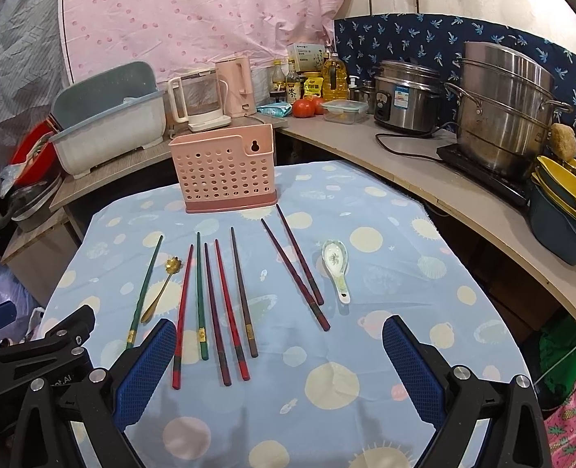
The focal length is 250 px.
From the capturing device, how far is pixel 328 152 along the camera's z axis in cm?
69.5

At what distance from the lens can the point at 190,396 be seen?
205 mm

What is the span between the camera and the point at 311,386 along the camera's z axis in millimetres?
216

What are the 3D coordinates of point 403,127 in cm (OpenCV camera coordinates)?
(39.6, -37.2, 75.4)

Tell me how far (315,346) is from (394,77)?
844 mm

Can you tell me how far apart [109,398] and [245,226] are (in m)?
0.387

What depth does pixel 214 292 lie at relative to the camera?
31.9 cm

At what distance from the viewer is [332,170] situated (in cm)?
61.4

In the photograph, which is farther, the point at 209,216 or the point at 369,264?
the point at 209,216

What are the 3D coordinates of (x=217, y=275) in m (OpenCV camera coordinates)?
(-0.100, 0.057, 0.345)

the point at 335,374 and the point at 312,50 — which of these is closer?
the point at 335,374

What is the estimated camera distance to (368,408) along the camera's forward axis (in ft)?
0.628

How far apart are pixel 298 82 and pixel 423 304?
1097 mm

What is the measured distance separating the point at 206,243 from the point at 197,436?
0.296m

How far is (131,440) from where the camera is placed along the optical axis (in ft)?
0.505

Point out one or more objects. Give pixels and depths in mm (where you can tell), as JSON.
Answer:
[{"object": "gold spoon", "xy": [161, 288], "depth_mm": 325}, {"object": "steel steamer pot", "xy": [500, 115]}, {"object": "rice cooker", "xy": [406, 96], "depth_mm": 681}, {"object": "white ceramic spoon", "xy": [337, 268], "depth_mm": 345}, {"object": "blue patterned tablecloth", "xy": [361, 344], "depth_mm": 251}, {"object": "pink perforated utensil holder", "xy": [225, 172], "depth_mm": 438}]

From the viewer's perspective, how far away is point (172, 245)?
0.403 meters

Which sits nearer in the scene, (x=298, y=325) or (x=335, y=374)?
(x=335, y=374)
